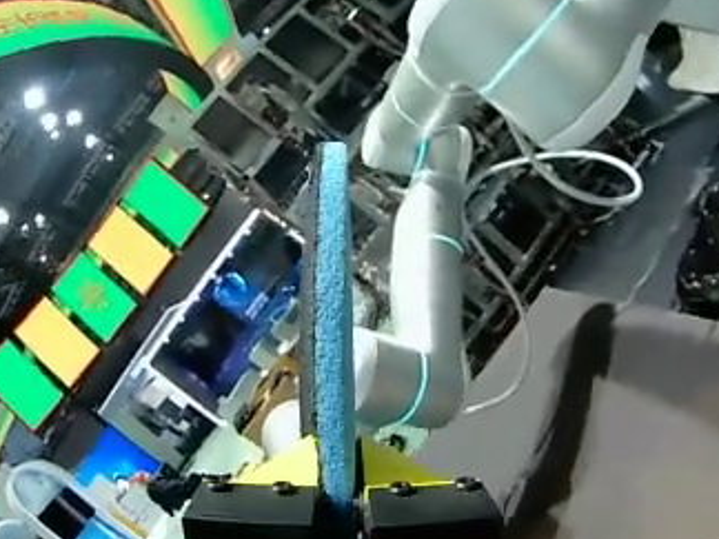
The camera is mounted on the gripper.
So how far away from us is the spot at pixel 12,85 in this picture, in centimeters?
386.0 centimeters.
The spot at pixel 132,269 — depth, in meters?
6.575 meters.
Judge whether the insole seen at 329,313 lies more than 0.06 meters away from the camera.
Yes.
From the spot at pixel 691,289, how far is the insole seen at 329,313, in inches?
66.9 inches.
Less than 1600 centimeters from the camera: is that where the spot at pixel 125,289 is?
Yes.
